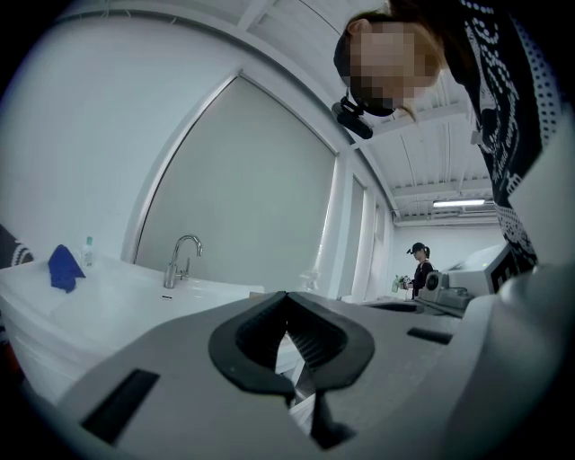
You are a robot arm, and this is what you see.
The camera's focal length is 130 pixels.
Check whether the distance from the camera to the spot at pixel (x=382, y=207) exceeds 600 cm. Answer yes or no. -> no
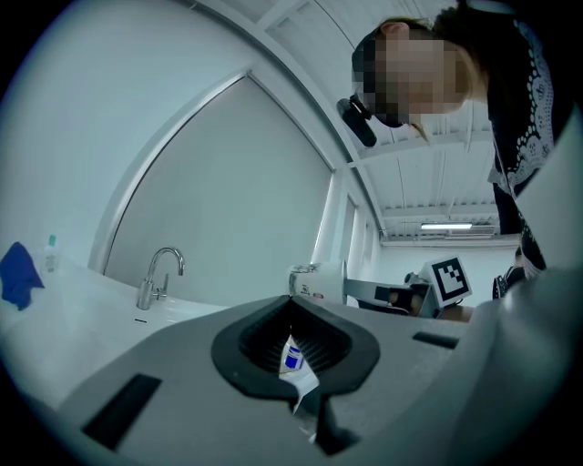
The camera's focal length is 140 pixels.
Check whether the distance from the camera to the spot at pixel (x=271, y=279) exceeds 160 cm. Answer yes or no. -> no
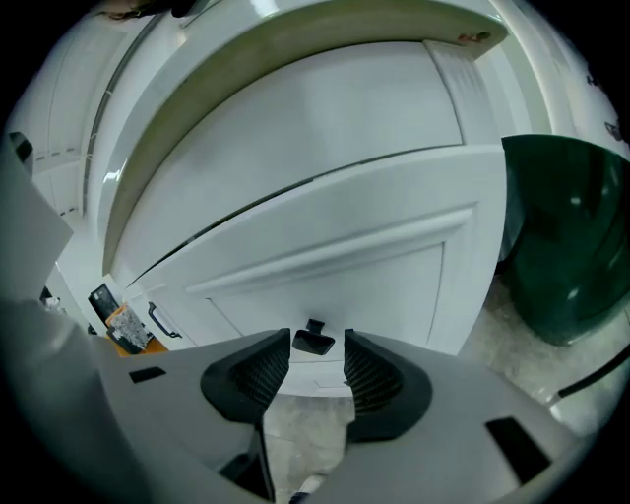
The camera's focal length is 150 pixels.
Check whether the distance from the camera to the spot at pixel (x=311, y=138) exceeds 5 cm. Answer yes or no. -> yes
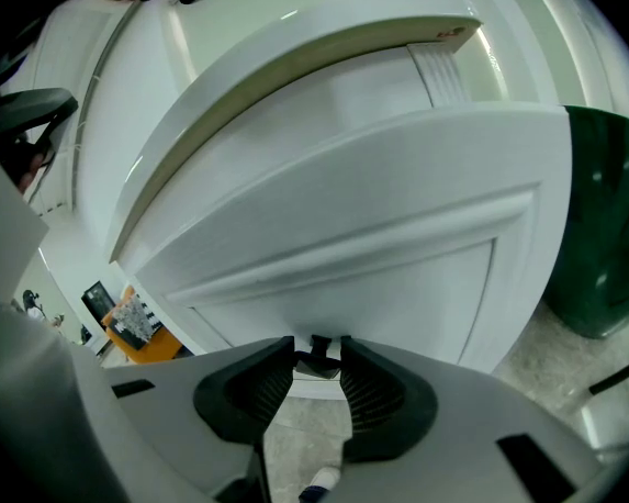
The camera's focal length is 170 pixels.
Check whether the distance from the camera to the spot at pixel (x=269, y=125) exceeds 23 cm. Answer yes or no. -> no
